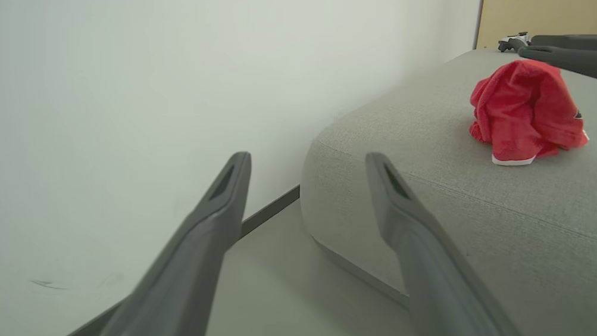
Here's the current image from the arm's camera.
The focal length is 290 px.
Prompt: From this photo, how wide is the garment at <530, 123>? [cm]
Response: I'd estimate 14.4 cm.

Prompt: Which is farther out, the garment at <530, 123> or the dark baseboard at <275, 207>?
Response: Looks like the dark baseboard.

